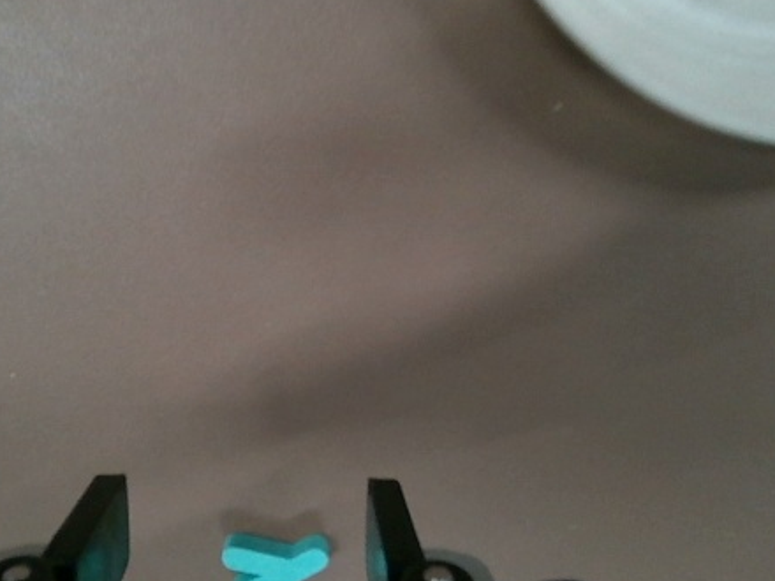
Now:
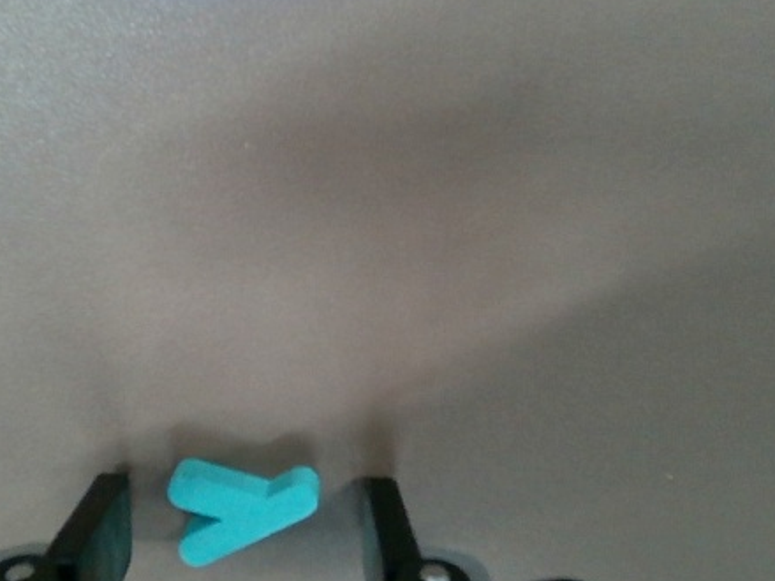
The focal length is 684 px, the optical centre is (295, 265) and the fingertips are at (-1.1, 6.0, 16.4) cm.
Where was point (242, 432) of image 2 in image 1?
[272, 511]
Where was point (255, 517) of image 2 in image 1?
[284, 573]
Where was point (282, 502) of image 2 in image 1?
[303, 561]
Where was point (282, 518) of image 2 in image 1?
[304, 572]
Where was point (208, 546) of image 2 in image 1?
out of view
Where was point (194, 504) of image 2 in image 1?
[240, 565]
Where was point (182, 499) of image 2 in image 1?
[231, 562]
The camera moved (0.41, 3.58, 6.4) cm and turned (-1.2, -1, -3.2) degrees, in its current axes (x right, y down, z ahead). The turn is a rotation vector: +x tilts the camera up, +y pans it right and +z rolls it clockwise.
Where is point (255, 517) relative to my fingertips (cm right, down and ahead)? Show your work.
In image 1: (284, 573)
Lens distortion: small
With the camera's turn undone = (284, 573) rotated by (1.2, 1, 3.2) degrees = (279, 555)
Disparity in y = 555 - 517 = 38 px
Pixels from centre = 555 - 265 = 290 px
Depth = (focal length · move down - pixels from centre · move ahead) / disparity = (684 · 3.58 - 290 · 6.4) / 38 = (2448.72 - 1856) / 38 = 592.72 / 38 = 15.6 cm
Right of the camera = (x - centre x) · depth / focal length = (255 - 295) · 15.6 / 684 = -0.9 cm
Down from the camera = (y - centre y) · depth / focal length = (517 - 265) · 15.6 / 684 = 5.7 cm
From the fingertips = (right, down, depth) - fingertips = (-0.9, 5.7, 15.6) - (-1.1, 6.0, 16.4) = (0.2, -0.3, -0.8) cm
Is that point where the fingertips would close? yes
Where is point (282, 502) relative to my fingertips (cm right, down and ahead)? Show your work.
In image 1: (303, 561)
Lens distortion: small
With the camera's turn undone = (303, 561) rotated by (1.2, 1, 3.2) degrees = (299, 545)
Disparity in y = 545 - 502 = 43 px
Pixels from centre = 545 - 265 = 280 px
Depth = (focal length · move down - pixels from centre · move ahead) / disparity = (684 · 3.58 - 280 · 6.4) / 43 = (2448.72 - 1792) / 43 = 656.72 / 43 = 15.3 cm
Right of the camera = (x - centre x) · depth / focal length = (282 - 295) · 15.3 / 684 = -0.3 cm
Down from the camera = (y - centre y) · depth / focal length = (502 - 265) · 15.3 / 684 = 5.3 cm
From the fingertips = (right, down, depth) - fingertips = (-0.3, 5.3, 15.3) - (-1.1, 6.0, 16.4) = (0.8, -0.7, -1.1) cm
Is that point where the fingertips would close? yes
